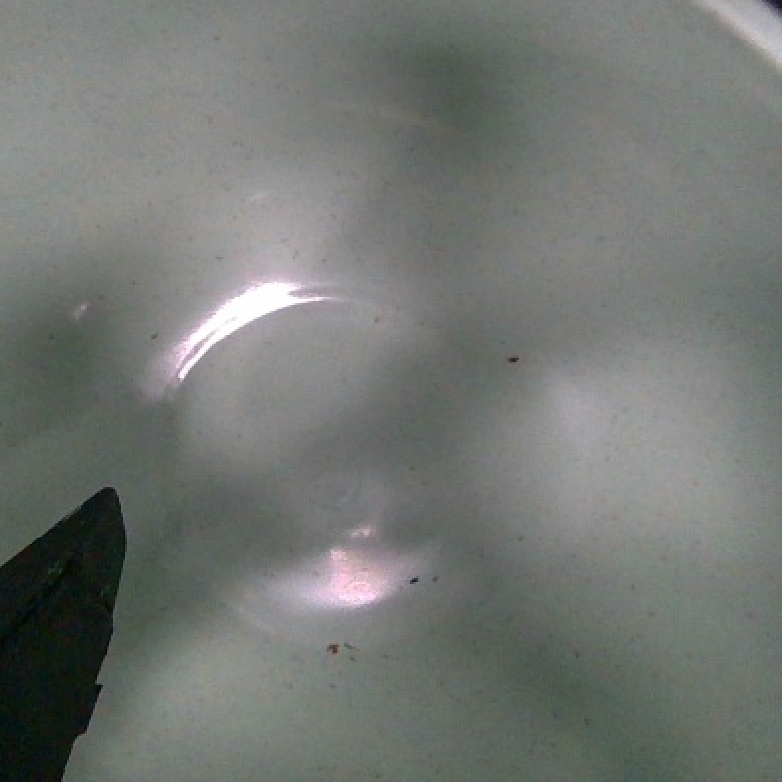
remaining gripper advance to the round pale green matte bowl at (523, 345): 2.4 cm
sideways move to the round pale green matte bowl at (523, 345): 1.5 cm right
